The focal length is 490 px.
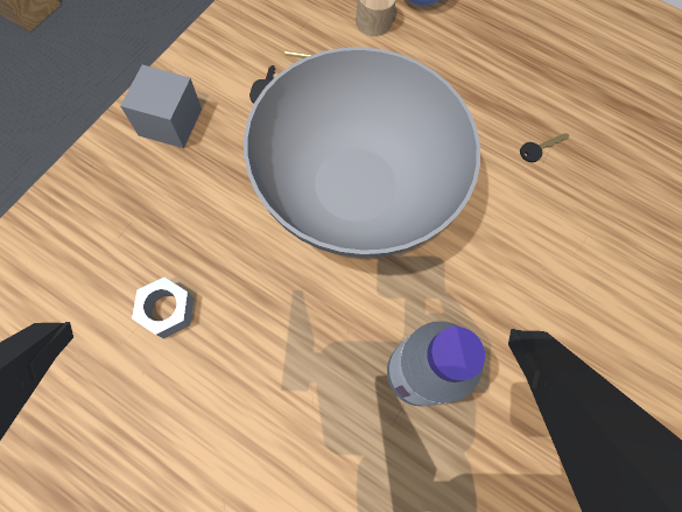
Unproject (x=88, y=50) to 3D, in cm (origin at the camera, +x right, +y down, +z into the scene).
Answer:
(-76.5, -62.0, 144.9)

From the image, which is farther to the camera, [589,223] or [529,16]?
[529,16]

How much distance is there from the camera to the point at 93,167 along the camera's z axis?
42.3 centimetres

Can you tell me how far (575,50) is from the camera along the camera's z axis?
492 millimetres

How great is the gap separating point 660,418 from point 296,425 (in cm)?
27.8

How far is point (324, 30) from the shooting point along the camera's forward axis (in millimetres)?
485

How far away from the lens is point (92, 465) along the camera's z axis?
34.7 cm

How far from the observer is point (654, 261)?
0.421 meters

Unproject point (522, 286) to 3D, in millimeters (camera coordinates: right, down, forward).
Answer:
(151, 25, 408)

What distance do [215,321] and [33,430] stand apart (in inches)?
5.88

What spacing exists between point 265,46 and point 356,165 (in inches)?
6.26

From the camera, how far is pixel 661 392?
15.16 inches

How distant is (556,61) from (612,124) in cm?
8.4

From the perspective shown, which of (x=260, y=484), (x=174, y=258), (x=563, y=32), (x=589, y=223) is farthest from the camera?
(x=563, y=32)

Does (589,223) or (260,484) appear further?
(589,223)

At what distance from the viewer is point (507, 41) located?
0.492 m

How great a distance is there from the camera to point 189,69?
0.462 meters

